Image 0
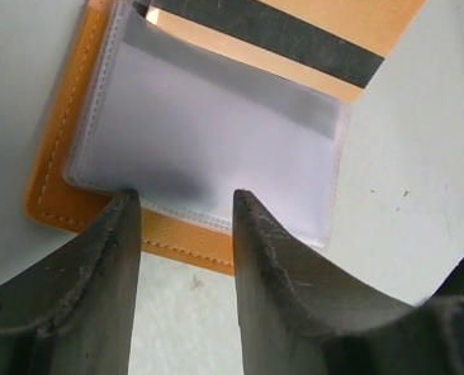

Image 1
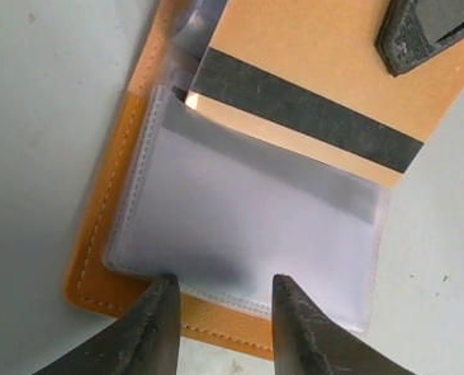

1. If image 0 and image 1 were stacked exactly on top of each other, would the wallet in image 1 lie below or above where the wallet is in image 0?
below
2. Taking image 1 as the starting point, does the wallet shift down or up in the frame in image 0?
up
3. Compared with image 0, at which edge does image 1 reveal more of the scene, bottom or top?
top
